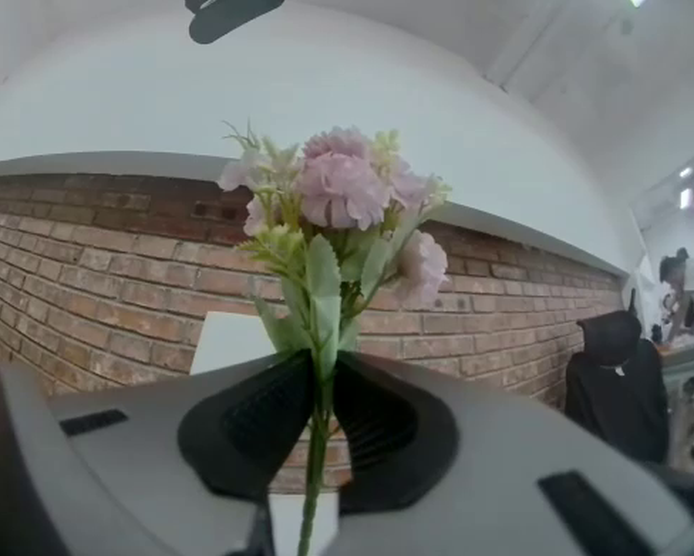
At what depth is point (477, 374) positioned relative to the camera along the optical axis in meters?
0.55

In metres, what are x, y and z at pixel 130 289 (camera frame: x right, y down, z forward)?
(-0.478, 0.042, 0.349)

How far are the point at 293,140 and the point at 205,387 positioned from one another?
18.93 inches

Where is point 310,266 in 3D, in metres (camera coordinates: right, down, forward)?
(-0.017, -0.005, 0.099)

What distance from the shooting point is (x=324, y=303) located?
0.10 m

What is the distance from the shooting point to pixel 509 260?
2.329 ft

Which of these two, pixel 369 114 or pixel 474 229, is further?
pixel 474 229

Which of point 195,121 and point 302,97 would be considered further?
point 302,97

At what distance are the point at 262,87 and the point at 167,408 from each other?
688 millimetres

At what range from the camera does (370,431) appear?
0.08 meters

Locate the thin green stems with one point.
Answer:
(313, 457)

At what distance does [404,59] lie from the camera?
0.73 meters

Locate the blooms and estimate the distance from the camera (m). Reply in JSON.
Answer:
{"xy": [339, 192], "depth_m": 0.095}

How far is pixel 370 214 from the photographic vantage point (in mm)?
99

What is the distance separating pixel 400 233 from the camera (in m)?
0.11

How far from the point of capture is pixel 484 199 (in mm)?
536

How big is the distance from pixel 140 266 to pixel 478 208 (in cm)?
85.6

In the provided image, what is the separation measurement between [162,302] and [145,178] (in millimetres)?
358

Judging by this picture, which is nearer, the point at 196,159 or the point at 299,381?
the point at 299,381
